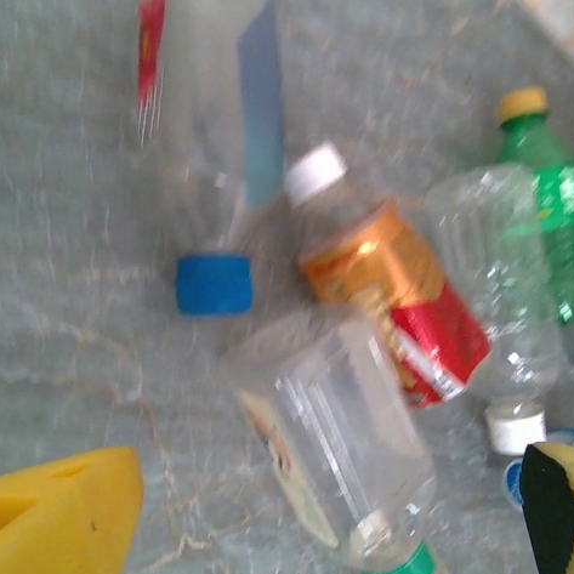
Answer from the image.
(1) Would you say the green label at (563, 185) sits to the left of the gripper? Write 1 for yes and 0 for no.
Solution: 0
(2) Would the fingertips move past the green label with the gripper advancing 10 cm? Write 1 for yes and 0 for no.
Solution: 0
